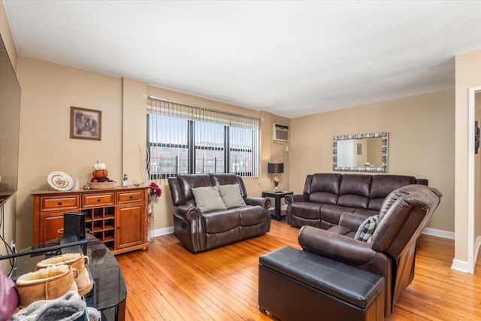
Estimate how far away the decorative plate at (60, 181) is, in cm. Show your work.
Edges: (47, 181), (73, 181)
Physical size ≈ 31.5 cm
Apparent size = 73 − 47 = 26 px
Focal length ≈ 230 px
Distance = focal length × physical size / apparent size = 230 × 31.5 / 26 = 278.7 cm
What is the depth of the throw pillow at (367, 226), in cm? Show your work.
Edges: (374, 215), (363, 241)
Physical size ≈ 24.3 cm
Apparent size = √((374 − 363)² + (241 − 215)²) = 28 px
Distance = focal length × physical size / apparent size = 230 × 24.3 / 28 = 199.6 cm
